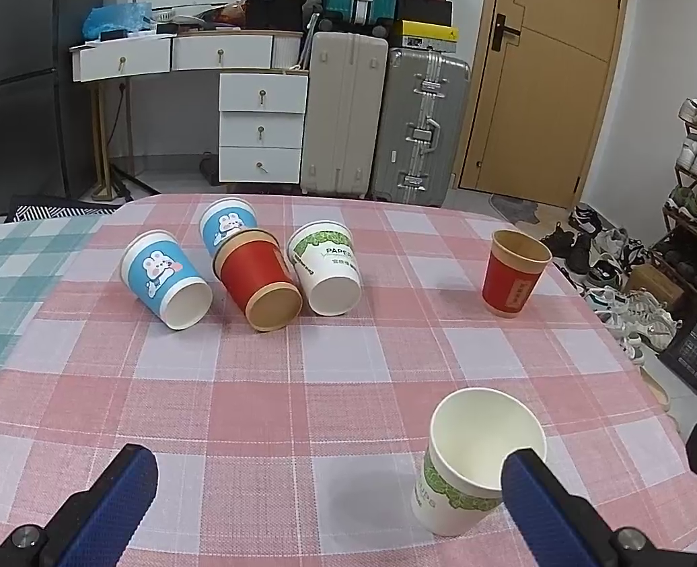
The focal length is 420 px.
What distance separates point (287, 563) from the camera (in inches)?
8.20

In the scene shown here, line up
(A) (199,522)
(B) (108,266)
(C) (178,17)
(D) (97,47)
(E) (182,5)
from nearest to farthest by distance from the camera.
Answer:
(A) (199,522)
(B) (108,266)
(D) (97,47)
(C) (178,17)
(E) (182,5)

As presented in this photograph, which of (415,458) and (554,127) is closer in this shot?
(415,458)

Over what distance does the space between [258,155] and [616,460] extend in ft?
5.501

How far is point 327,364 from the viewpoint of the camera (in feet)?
1.194

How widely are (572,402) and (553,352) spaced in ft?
0.255

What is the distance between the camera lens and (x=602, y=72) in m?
2.103

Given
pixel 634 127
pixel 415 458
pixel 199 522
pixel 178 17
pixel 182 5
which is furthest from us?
pixel 634 127

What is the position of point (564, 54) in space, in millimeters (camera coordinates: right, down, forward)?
(1332, -1447, 2026)

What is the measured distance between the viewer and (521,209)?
2.372m

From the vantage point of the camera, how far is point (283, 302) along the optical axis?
1.239 feet

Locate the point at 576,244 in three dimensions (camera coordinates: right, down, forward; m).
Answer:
(1.106, -0.213, 1.796)

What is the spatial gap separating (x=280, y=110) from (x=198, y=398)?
4.960ft

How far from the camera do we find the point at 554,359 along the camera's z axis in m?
0.415

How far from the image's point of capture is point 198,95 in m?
1.892

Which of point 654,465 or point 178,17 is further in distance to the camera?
point 178,17

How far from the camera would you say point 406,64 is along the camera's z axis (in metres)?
1.521

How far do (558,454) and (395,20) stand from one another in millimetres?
1770

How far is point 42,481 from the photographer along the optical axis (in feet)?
0.696

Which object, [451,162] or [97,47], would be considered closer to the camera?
[97,47]

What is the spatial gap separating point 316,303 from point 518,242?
25.9 centimetres

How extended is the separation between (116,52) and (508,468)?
5.977 ft

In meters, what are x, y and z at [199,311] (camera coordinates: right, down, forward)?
(-0.143, 0.025, 0.380)
